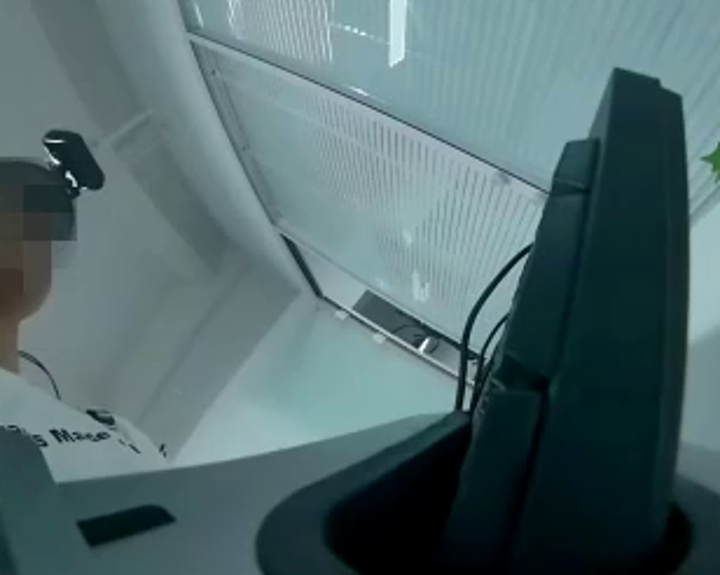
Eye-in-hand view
Input: How much distance separates the camera from pixel (227, 195)? A rough figure will do.
Output: 2.1 metres
Input: Depth reading at pixel (494, 29)? A rough figure will do.
Output: 0.4 metres
Input: Estimate depth: pixel (265, 199). A rough figure will do.
Output: 1.8 metres
Input: In this picture, how far from the camera is pixel (323, 206)? A rough figure will do.
Output: 1.4 metres
Input: What's the range from the camera to pixel (239, 129)? A rough figure will do.
Output: 1.4 metres
Input: Judging from the image, how far is pixel (227, 195) from pixel (265, 199)? A rough figure will do.
Output: 0.4 metres
Input: How far apart are pixel (625, 379) and pixel (239, 129) in real space, point to point? A rough figure will do.
Output: 1.6 metres
